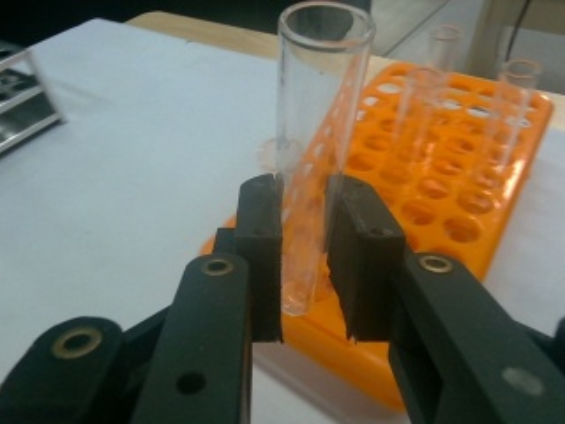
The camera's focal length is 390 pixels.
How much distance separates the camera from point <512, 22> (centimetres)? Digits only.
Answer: 125.0
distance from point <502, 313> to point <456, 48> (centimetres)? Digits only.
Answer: 18.0
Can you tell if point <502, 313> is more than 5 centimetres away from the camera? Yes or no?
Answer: yes
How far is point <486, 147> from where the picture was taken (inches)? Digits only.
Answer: 8.6
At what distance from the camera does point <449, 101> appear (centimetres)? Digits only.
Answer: 27.9
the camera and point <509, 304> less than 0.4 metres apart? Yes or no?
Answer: yes
